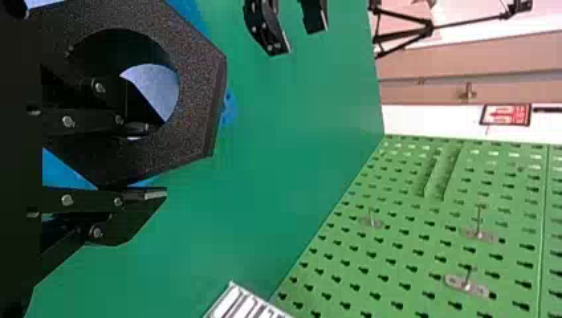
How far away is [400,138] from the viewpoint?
1.108m

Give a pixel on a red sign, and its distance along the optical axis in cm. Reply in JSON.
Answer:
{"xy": [505, 114], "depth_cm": 122.4}

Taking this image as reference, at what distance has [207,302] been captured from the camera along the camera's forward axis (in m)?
0.560

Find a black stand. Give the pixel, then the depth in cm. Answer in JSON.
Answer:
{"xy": [427, 28], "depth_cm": 113.4}

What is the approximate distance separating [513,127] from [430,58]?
955 millimetres

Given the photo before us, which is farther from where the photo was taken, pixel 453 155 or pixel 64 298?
pixel 453 155

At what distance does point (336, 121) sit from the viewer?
0.848 metres

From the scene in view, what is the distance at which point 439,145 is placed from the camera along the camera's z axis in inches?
39.55

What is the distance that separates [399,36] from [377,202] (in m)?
0.765

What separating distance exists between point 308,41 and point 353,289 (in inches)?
23.78

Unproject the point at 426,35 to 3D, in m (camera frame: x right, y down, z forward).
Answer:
(0.584, -0.515, 1.153)

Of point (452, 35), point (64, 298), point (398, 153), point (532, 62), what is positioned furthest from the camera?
point (452, 35)

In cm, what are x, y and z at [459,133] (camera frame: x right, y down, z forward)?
(74.8, -12.1, 120.1)

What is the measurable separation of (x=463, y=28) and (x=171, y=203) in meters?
2.454

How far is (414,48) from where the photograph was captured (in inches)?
86.08

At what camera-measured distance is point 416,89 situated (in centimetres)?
164.8

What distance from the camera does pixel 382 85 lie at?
6.054 feet

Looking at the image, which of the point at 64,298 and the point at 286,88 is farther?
the point at 286,88

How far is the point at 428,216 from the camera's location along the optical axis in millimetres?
770
